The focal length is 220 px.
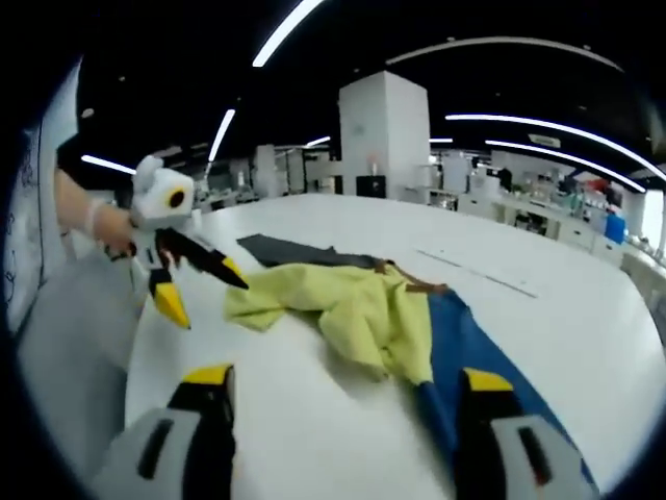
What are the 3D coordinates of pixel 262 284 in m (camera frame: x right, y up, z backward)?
(-0.116, -0.025, -0.302)

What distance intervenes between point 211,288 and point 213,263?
15.8 centimetres

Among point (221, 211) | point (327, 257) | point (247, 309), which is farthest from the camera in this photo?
point (221, 211)

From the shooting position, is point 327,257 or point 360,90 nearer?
point 327,257

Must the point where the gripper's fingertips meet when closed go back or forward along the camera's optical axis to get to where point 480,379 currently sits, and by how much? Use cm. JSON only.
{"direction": "back", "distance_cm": 4.7}

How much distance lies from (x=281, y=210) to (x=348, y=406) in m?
1.055

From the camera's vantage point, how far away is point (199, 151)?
4.541 metres

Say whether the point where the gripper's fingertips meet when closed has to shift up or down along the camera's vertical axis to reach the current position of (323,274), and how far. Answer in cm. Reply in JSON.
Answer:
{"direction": "up", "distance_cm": 4.7}

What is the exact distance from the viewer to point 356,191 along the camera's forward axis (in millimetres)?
2969

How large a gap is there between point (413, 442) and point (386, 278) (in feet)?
0.562

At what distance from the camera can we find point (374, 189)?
2656mm

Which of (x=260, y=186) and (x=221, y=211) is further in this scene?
(x=260, y=186)

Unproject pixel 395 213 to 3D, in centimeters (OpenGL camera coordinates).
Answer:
(21.4, 22.1, -83.9)

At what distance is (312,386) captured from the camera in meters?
0.177

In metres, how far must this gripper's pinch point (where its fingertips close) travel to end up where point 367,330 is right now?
0.063

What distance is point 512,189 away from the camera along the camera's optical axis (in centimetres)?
386.2

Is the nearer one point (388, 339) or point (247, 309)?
point (388, 339)

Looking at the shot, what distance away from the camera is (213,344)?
0.741 ft

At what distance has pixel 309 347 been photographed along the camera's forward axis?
0.225m

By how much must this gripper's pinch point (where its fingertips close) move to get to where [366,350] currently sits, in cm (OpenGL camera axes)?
(0.9, -1.5, -4.9)

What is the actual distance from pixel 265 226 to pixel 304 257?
1.336ft

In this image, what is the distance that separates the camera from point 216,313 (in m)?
0.288

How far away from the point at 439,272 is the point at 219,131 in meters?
5.697

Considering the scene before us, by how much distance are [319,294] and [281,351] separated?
8.3cm

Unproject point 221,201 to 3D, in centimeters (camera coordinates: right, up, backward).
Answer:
(-309.4, 169.5, -476.3)

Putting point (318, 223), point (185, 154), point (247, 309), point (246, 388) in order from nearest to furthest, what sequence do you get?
point (246, 388) < point (247, 309) < point (318, 223) < point (185, 154)

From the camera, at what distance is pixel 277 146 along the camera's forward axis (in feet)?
17.308
